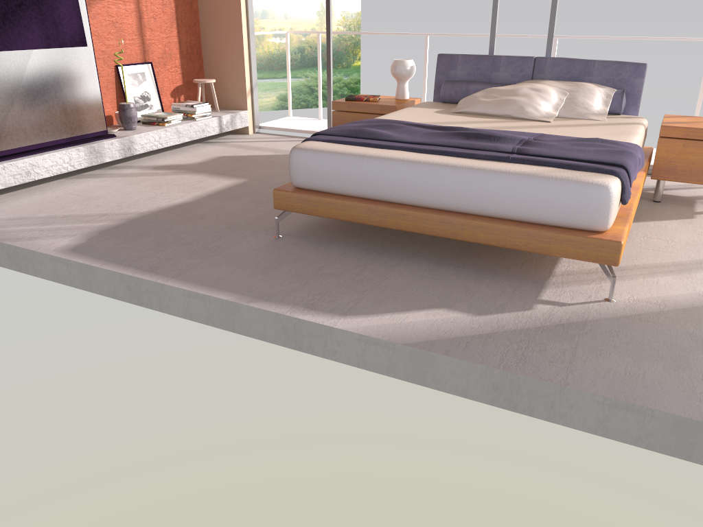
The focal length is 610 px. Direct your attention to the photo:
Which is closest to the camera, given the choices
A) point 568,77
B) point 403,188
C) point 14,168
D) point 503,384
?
point 503,384

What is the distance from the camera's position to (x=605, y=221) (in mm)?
2897

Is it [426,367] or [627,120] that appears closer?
[426,367]

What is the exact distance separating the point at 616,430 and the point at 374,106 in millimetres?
3642

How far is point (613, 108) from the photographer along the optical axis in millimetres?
4616

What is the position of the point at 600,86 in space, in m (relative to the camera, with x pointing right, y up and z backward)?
(1.89, 1.34, -4.63)

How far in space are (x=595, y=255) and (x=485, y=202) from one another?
1.95 feet

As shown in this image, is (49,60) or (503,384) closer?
(503,384)

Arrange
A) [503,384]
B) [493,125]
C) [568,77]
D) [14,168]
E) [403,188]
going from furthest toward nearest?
[568,77]
[14,168]
[493,125]
[403,188]
[503,384]

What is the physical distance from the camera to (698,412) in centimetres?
213

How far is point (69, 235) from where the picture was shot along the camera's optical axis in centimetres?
382

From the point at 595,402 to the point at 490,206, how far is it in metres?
1.20

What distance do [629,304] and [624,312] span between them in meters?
0.11

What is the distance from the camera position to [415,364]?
2568 mm

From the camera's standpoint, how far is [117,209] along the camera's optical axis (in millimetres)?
4307

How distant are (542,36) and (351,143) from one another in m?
3.38

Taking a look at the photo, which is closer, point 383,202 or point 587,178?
point 587,178

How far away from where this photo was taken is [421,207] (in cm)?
332

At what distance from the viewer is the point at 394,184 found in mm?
3318

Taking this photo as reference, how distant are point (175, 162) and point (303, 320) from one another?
343 cm

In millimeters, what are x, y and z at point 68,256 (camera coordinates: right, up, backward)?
(-1616, 37, -3474)

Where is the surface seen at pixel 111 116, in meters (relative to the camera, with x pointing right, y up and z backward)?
(-2.33, 1.42, -5.90)

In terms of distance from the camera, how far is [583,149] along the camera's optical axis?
10.9 feet
